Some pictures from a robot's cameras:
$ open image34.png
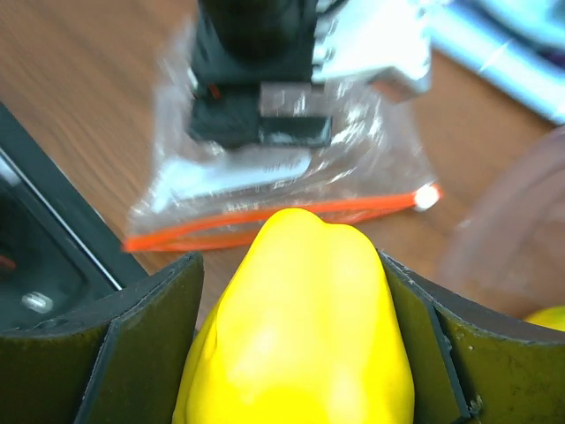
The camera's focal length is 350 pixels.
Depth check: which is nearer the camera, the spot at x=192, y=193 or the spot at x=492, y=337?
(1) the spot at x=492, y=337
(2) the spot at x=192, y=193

1

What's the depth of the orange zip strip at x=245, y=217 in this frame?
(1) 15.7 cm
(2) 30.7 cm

2

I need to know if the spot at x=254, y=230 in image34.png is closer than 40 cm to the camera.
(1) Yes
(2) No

1

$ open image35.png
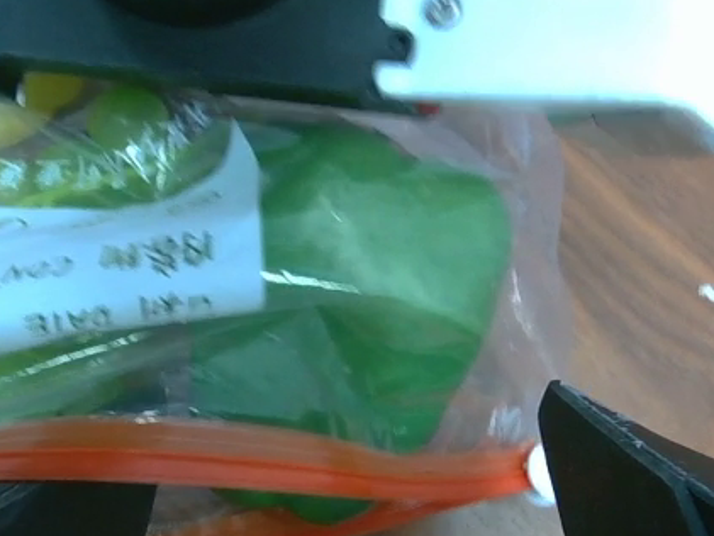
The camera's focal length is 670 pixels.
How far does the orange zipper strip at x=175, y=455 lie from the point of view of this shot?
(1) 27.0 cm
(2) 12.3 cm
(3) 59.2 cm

2

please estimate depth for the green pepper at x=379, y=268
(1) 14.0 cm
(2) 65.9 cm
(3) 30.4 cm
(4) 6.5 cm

1

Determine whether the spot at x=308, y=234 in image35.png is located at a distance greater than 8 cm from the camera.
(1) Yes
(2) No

1

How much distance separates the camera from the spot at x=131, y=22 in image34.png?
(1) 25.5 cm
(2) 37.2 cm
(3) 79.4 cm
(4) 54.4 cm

2

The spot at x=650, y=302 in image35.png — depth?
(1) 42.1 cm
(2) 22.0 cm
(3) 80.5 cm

2

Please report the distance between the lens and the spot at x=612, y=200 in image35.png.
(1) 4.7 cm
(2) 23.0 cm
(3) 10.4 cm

2

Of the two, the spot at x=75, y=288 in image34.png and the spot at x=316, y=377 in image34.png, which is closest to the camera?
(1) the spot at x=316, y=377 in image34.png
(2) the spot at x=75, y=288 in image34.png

1

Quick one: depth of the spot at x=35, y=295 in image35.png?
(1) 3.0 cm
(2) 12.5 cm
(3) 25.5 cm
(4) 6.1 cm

2

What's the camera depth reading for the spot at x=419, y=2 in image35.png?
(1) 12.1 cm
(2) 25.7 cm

1

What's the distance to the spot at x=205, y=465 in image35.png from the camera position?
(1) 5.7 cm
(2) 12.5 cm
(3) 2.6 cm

2

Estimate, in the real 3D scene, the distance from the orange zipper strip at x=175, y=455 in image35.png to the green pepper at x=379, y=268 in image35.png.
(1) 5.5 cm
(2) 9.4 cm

1

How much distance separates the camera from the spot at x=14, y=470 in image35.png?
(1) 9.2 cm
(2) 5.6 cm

1

